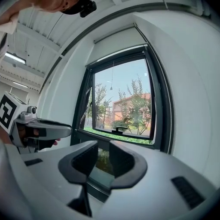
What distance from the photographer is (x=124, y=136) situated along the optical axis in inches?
24.33

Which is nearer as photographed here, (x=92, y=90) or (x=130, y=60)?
(x=130, y=60)

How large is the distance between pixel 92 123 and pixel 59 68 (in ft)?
5.034

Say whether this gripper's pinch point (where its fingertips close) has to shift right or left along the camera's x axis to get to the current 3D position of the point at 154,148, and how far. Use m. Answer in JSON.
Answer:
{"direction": "right", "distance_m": 0.252}

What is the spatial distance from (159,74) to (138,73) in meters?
0.264

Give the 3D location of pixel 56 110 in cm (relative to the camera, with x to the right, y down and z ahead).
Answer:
(-45.0, 1.1, 45.0)

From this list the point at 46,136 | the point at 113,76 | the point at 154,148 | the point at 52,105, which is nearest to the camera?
the point at 46,136

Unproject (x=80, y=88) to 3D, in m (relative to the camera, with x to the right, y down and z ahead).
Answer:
(-0.333, -0.249, 0.671)

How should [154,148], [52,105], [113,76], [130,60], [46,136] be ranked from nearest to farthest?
[46,136] → [154,148] → [52,105] → [130,60] → [113,76]

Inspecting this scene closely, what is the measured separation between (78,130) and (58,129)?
1.728ft

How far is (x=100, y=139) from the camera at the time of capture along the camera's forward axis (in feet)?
1.484

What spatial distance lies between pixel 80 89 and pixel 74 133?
1.593ft

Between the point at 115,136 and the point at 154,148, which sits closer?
the point at 154,148

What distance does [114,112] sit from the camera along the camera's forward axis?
0.682 m

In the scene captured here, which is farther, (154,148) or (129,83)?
(129,83)

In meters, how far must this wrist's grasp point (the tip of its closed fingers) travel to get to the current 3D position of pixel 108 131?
0.621

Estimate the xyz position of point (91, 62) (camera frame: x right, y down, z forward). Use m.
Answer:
(-0.210, -0.573, 0.654)

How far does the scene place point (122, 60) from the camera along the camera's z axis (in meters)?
0.540

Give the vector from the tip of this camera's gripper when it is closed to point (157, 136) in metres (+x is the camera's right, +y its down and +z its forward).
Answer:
(0.265, 0.087, 0.185)

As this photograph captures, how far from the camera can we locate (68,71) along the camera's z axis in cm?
51.9

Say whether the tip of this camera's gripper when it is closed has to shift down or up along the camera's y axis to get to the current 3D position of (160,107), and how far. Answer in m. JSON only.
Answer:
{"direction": "up", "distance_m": 0.062}

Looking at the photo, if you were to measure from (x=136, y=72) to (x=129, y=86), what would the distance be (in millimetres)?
157

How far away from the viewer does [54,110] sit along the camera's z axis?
43.2 centimetres

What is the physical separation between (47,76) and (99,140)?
357.3cm

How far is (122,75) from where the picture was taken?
63.6 centimetres

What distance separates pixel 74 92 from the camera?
608 millimetres

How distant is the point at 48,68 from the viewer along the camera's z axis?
1503mm
